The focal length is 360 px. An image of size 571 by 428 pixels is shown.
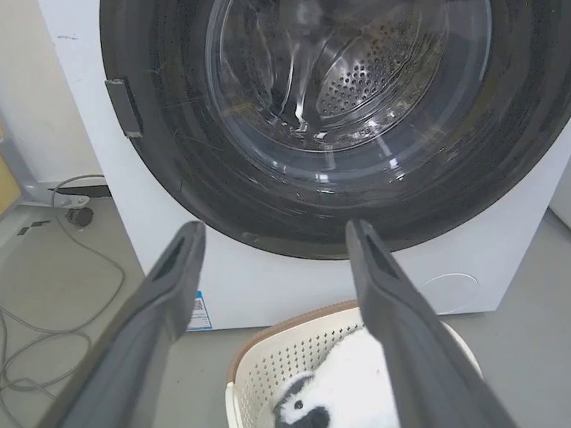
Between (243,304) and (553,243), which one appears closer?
(243,304)

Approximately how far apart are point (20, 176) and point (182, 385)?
79.1 cm

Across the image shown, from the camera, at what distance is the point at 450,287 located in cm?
60.1

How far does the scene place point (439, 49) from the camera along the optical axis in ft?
1.33

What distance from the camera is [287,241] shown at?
0.48 meters

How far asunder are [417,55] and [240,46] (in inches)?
8.15

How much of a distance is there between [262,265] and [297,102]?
250 millimetres

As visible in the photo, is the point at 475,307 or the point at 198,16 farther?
the point at 475,307

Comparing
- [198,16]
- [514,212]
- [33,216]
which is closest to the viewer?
[198,16]

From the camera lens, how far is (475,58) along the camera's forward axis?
1.271 ft

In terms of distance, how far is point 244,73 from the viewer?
0.41 metres

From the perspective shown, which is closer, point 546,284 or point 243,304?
point 243,304

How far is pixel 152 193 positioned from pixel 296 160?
0.20 m

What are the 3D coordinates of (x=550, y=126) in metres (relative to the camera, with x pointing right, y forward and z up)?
(0.287, 0.379, 0.096)

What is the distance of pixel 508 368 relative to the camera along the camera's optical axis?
0.59m

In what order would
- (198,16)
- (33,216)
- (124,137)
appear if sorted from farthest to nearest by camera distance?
(33,216)
(124,137)
(198,16)

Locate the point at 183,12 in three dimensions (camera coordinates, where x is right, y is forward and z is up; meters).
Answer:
(-0.100, 0.338, 0.195)

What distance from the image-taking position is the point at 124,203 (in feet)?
1.57

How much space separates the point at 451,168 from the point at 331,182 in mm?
148

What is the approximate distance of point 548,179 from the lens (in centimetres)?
47.4

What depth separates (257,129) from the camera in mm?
453

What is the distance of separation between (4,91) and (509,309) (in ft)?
4.23

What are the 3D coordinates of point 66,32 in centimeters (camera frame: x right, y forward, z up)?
(-22.1, 34.6, 18.3)
